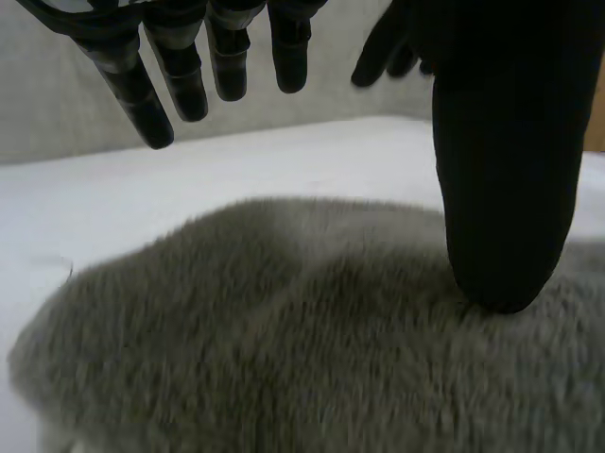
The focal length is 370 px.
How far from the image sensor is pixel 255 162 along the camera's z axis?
1.761 ft

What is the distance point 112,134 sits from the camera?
601 mm

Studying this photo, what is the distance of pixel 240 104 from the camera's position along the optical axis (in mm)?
700

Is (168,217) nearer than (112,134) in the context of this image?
Yes

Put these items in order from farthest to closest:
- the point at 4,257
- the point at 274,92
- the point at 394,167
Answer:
the point at 274,92, the point at 394,167, the point at 4,257

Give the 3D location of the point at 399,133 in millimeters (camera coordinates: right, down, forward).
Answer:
(178, -179, 688)

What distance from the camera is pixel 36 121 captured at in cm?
54.0

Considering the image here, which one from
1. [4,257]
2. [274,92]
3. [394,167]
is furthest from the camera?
[274,92]

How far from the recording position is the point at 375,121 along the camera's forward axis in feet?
2.701

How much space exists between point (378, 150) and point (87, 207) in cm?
40.2

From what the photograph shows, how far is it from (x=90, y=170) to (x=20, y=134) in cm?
12.0

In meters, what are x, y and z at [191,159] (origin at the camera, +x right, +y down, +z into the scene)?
(-0.171, -0.106, 0.565)

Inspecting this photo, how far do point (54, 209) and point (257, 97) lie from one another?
425 millimetres

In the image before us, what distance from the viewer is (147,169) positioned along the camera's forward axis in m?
0.527

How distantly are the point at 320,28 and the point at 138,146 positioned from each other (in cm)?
42.3

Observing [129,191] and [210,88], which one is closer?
[129,191]

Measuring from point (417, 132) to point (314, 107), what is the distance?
22.9 centimetres

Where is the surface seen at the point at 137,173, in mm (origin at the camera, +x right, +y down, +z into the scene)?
(-231, -79, 515)

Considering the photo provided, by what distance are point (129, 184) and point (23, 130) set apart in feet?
0.699

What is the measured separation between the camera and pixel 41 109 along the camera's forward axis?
0.538 meters

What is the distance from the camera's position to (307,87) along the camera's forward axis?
0.767 m

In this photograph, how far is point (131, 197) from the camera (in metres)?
0.434
